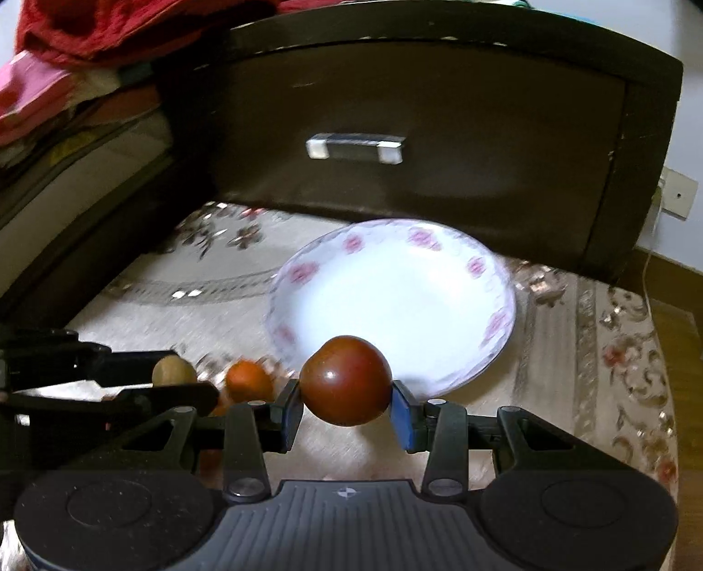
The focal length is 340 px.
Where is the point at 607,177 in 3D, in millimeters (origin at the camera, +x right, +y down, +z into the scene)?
(205, -90, 205)

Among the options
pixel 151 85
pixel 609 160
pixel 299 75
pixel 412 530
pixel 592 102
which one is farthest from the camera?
pixel 151 85

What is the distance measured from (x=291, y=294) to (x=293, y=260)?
0.032 metres

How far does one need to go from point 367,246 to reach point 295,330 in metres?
0.105

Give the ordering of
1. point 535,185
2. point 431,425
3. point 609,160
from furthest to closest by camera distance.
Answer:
point 535,185 > point 609,160 > point 431,425

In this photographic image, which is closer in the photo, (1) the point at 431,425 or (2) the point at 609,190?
(1) the point at 431,425

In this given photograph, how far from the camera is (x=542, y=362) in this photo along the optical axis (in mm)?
209

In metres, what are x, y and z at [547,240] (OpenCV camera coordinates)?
(0.178, -0.044, 0.269)

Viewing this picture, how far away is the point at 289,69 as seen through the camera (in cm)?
26.4

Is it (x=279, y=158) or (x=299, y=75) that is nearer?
(x=299, y=75)

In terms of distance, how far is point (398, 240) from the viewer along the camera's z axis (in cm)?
29.7

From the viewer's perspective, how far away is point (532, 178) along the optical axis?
0.242 m

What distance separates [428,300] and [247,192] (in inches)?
10.46

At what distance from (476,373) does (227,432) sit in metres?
0.143

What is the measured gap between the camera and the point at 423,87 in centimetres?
23.3

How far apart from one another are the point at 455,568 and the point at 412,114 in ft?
0.945

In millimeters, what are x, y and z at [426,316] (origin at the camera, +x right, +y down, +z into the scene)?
(56, 23, 248)

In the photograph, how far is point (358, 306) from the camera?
0.265m

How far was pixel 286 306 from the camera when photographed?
9.96 inches

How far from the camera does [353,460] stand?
0.590ft

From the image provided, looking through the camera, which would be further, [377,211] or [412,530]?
[377,211]

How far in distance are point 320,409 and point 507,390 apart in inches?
5.49

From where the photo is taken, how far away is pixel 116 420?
0.079m
